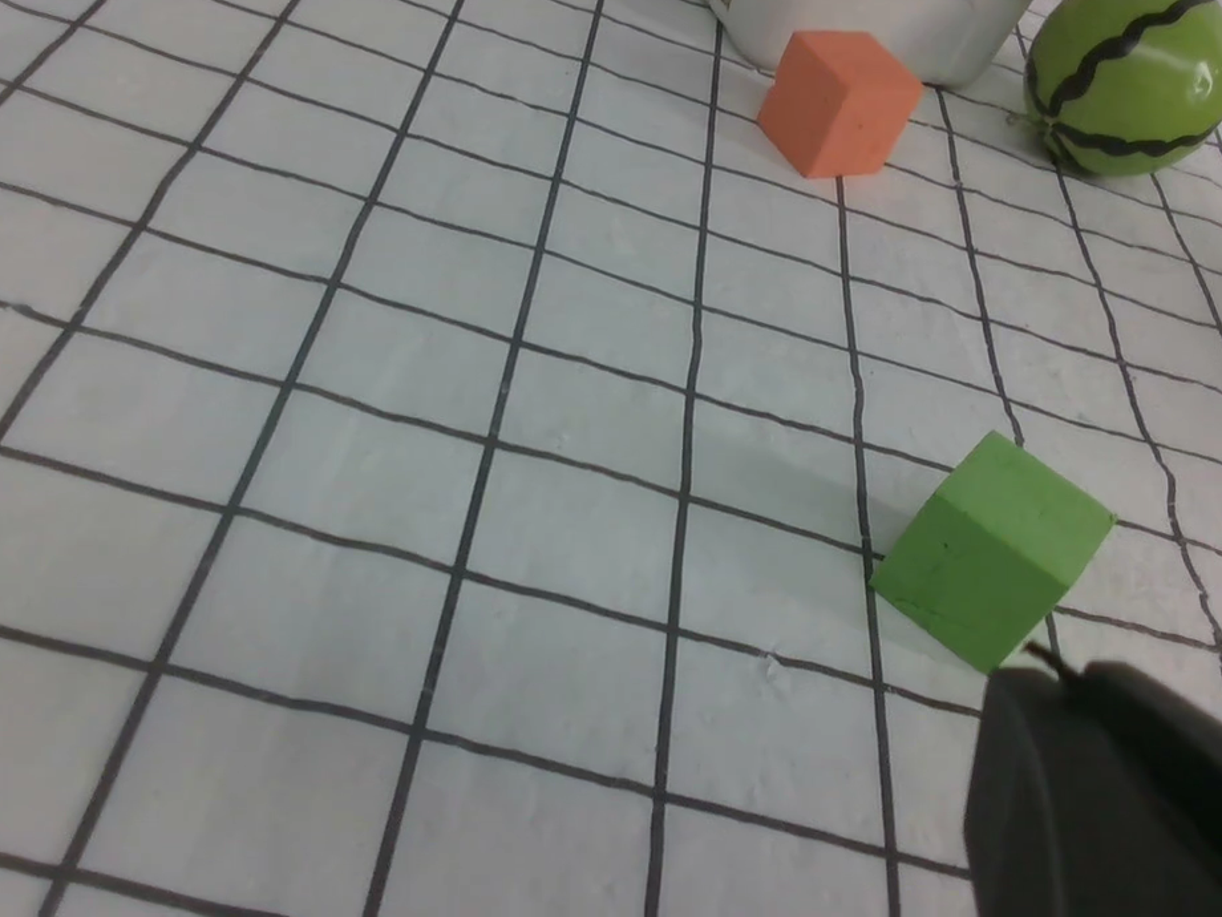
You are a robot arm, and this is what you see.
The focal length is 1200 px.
I'm curious how wide the green cube at pixel (992, 565) is. Measure in metres. Return JSON.
=> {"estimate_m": 0.035}
